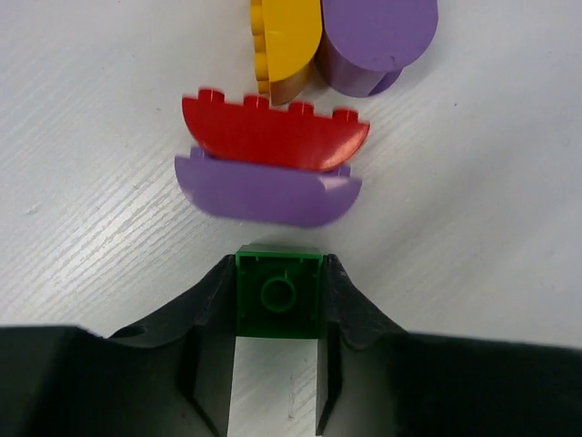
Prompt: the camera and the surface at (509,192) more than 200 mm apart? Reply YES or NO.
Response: NO

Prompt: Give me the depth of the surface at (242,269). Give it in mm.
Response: The surface at (242,269) sits about 131 mm away.

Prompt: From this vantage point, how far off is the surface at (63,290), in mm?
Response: About 149 mm from the camera.

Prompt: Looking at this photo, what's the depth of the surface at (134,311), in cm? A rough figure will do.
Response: About 15 cm.

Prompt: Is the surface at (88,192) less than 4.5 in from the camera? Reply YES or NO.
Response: NO

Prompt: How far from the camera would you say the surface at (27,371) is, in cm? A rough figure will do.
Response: About 3 cm from the camera.

